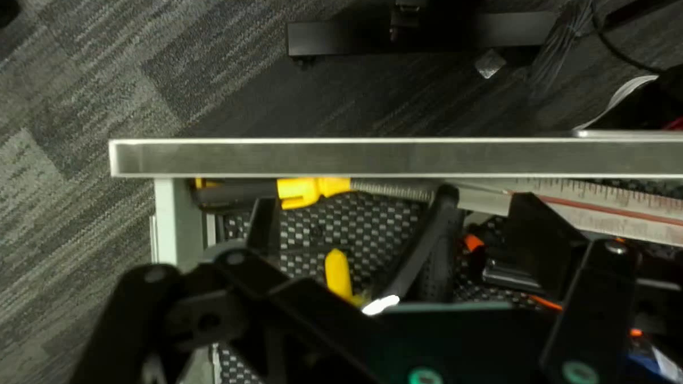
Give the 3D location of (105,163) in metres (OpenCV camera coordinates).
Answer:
(-0.632, -0.077, 1.111)

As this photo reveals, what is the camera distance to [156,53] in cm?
108.9

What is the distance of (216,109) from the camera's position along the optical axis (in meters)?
1.082

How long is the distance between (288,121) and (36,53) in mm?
709

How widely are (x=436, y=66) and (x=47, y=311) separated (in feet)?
4.087

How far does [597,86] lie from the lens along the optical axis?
1011 millimetres

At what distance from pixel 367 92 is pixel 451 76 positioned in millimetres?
210

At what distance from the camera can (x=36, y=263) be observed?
1.143 metres

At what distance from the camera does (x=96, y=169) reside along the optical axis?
111.3cm

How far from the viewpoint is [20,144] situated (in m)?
1.130

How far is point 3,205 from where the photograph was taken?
114.2 centimetres

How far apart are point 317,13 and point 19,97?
83.9 cm

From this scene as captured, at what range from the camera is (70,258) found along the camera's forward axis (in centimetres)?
113.1

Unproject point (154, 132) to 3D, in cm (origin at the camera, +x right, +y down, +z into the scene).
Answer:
(-49.2, -15.8, 109.7)
